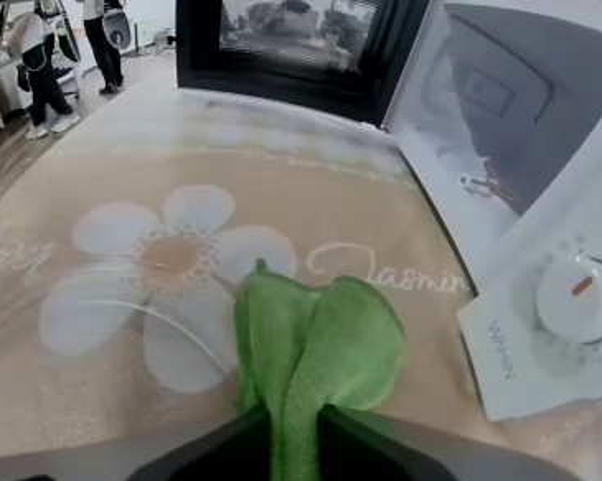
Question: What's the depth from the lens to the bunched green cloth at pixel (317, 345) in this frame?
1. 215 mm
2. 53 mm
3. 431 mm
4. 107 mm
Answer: 4

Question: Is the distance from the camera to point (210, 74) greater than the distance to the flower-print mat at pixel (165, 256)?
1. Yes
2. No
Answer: 1

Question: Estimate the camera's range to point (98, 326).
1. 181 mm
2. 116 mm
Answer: 2

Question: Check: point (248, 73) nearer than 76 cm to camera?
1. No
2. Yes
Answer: 2

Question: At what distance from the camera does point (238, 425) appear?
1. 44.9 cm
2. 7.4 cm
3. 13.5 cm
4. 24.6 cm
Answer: 2

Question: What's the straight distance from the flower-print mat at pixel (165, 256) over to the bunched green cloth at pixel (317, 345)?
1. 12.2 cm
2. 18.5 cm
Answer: 1

